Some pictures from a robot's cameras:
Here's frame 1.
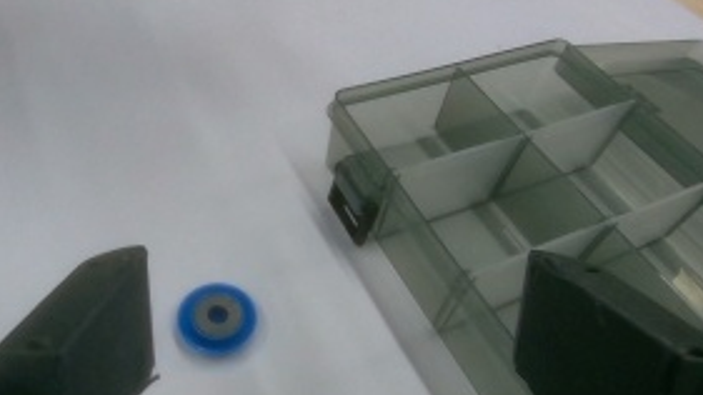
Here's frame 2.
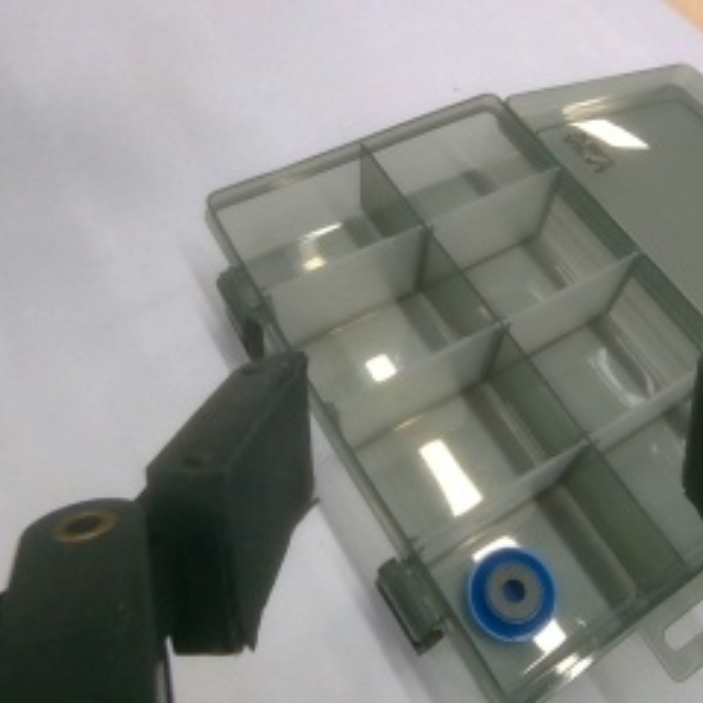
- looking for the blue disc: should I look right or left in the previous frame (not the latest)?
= left
